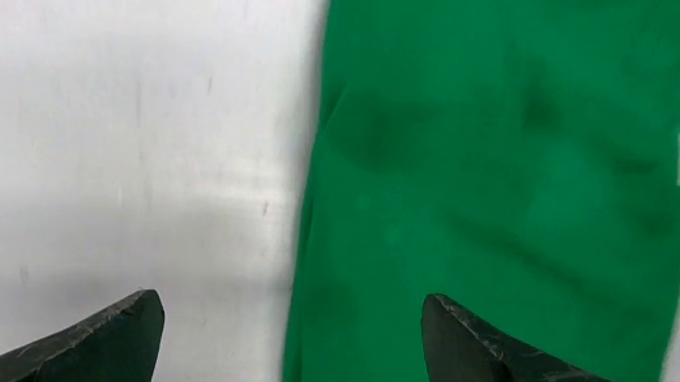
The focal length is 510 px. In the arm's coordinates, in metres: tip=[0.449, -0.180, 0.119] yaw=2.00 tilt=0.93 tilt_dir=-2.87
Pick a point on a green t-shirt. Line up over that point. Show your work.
Green t-shirt: pixel (500, 191)
Where the gripper would land: (255, 287)
Gap right in the picture ≈ 0.117 m
Gap up in the picture ≈ 0.047 m
Picture right, in the arm's axes = (cos(yaw), sin(yaw)) = (cos(2.00), sin(2.00)) = (-0.416, 0.909)
Picture up, in the arm's axes = (-sin(yaw), cos(yaw)) = (-0.909, -0.416)
Move = gap right × picture right + gap up × picture up = 0.117 × (-0.416, 0.909) + 0.047 × (-0.909, -0.416) = (-0.091, 0.087) m
Target = tip + move = (0.449, -0.180) + (-0.091, 0.087) = (0.358, -0.093) m
Distance to move = √((-0.091)² + 0.087²) = 0.126 m
Lined up already (within 0.02 m)? 0.126 ≥ 0.02, so no
